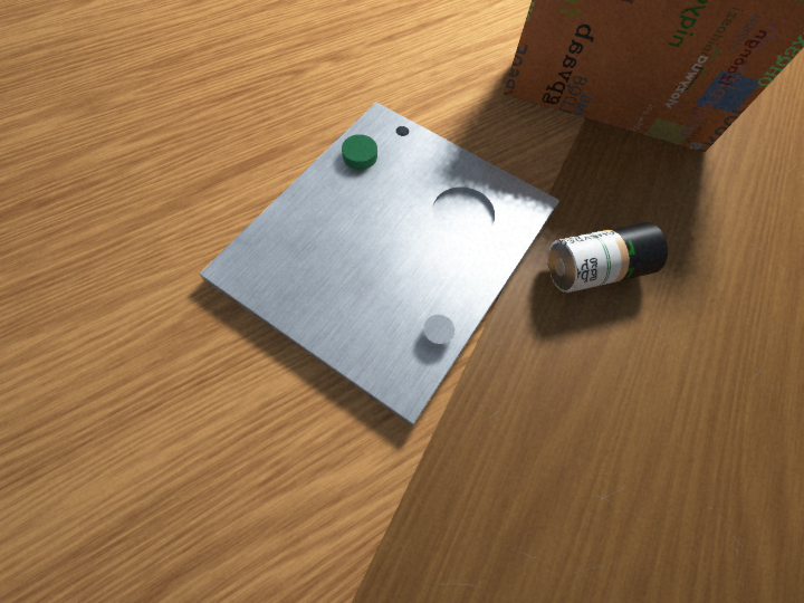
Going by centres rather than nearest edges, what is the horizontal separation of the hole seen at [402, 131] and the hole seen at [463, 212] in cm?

approx. 8.2 cm

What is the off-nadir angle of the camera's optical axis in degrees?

approx. 25 degrees

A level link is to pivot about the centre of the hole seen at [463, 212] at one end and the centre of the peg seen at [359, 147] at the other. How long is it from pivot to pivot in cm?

approx. 8.5 cm

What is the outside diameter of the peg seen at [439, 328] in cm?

approx. 1.8 cm

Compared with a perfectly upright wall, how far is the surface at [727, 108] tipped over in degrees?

approx. 0 degrees

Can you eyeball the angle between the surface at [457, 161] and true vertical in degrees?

approx. 90 degrees

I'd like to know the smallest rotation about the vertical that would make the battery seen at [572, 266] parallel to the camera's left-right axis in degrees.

approx. 15 degrees

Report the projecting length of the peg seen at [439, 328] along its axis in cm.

approx. 0.8 cm

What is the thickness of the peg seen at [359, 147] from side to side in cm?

approx. 2.5 cm

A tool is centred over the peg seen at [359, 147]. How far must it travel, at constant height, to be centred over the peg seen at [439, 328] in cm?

approx. 14.2 cm

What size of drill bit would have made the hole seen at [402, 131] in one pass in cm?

approx. 1.0 cm

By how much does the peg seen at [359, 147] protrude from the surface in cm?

approx. 0.8 cm

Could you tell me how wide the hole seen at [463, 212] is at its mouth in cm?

approx. 4.3 cm

